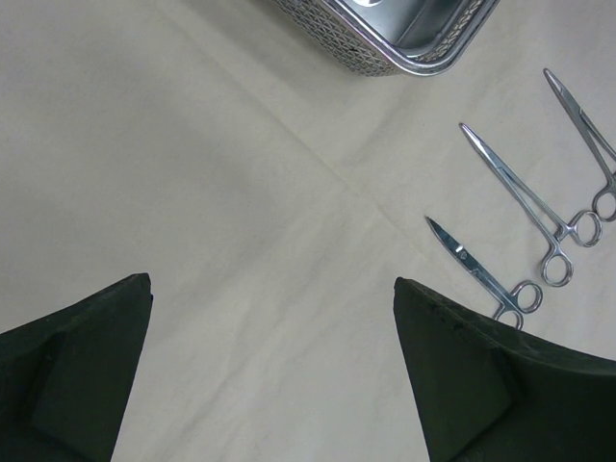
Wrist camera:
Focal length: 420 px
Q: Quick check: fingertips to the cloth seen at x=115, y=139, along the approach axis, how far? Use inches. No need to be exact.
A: 5 inches forward.
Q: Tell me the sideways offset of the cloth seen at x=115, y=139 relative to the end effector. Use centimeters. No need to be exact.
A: 9 centimeters to the left, more or less.
